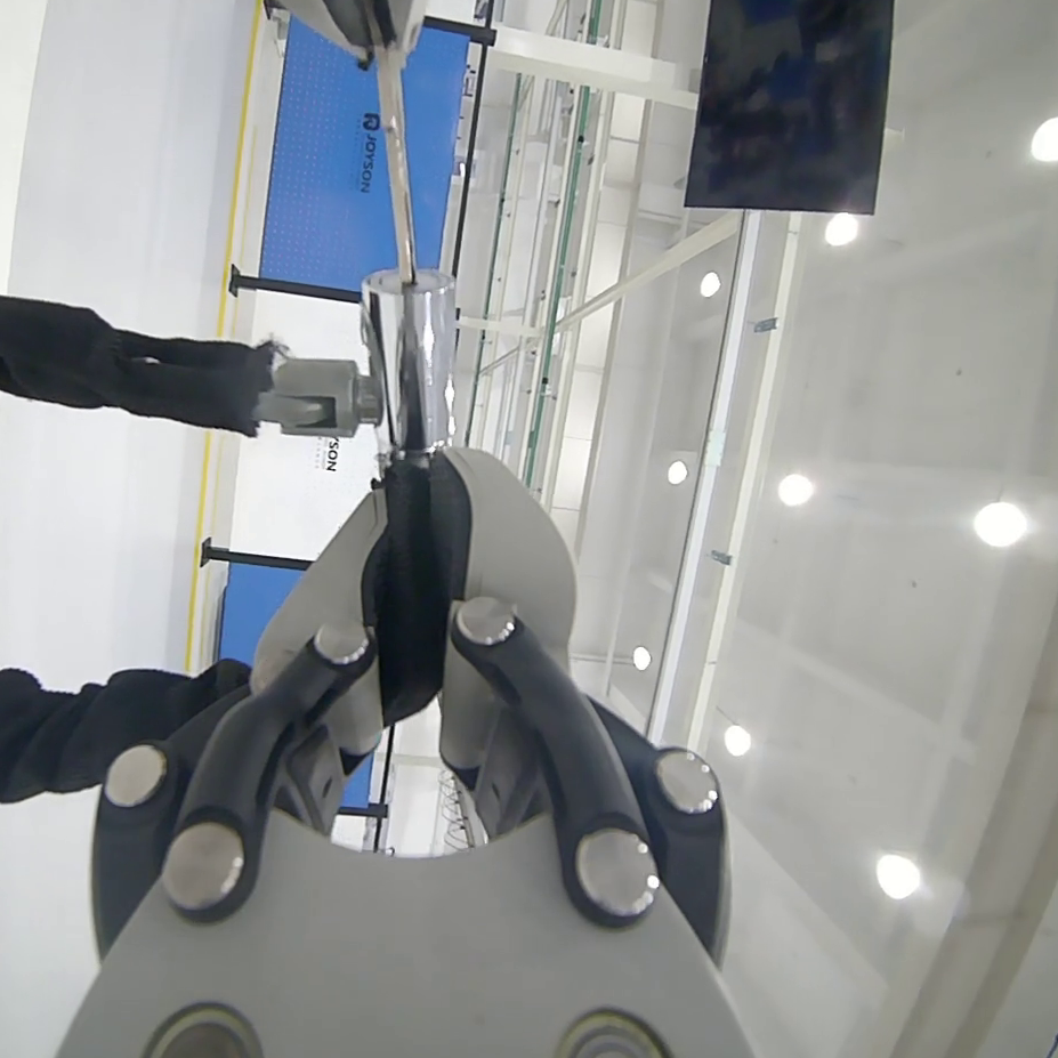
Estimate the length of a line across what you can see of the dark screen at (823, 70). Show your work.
Physical size ~ 81.4 cm
Edge pixels: (703, 59), (889, 76)
Size in pixels = sqrt((889 - 703)**2 + (76 - 59)**2) = 187 px
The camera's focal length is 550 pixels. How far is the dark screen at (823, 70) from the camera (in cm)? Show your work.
Distance = focal length * physical size / size in pixels = 550 * 81.4 / 187 = 239.4 cm
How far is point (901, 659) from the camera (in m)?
3.517
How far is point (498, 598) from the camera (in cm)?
9.6
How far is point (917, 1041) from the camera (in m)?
3.251
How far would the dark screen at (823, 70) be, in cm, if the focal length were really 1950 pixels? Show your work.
Distance = focal length * physical size / size in pixels = 1950 * 81.4 / 187 = 848.8 cm
